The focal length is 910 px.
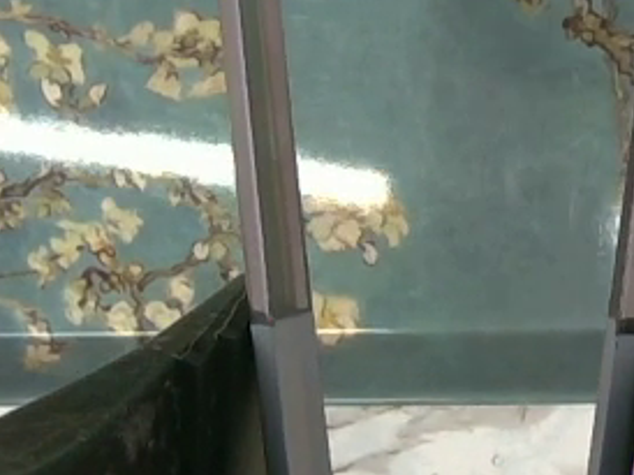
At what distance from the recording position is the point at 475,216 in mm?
220

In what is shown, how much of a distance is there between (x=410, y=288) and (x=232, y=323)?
11.2 centimetres

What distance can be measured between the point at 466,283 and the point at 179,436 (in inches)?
5.33

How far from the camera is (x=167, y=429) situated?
9.9 cm

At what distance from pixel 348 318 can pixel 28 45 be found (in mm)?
103

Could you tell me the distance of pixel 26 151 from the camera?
0.802 feet

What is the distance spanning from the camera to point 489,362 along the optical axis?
22.6cm

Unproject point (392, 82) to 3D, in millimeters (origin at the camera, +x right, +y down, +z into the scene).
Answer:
(18, -36, 212)

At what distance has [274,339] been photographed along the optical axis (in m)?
0.122

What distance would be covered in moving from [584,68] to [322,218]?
0.074 m

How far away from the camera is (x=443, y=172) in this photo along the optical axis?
0.217 m

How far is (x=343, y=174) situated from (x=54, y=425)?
0.137 meters

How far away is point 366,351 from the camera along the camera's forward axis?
23.7 centimetres

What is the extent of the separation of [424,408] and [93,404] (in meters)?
0.162

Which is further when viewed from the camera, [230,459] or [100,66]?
[100,66]

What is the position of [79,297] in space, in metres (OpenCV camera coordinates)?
(-0.061, 0.015, 0.258)

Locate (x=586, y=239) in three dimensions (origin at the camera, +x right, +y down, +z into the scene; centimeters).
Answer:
(6.5, 0.1, 21.4)

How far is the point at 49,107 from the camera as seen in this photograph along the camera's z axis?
0.238m

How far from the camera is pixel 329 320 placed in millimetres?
241
